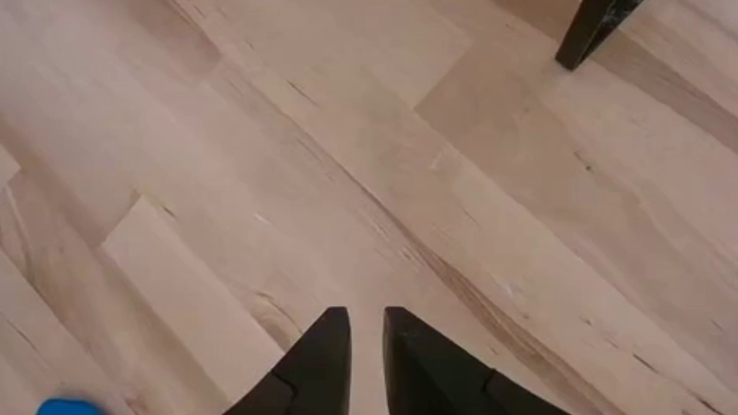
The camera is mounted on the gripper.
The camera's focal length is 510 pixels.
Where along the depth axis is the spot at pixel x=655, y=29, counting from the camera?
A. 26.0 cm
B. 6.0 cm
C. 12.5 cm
A.

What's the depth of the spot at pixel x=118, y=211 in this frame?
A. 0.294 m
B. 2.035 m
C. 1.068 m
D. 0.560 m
A.

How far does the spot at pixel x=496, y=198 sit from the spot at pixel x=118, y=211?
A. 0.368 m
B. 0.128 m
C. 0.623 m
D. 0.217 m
D.

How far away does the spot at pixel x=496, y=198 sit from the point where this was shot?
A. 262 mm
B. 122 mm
A.

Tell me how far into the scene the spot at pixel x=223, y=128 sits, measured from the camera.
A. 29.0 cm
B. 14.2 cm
A.

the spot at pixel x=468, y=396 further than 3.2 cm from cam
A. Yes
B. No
A.

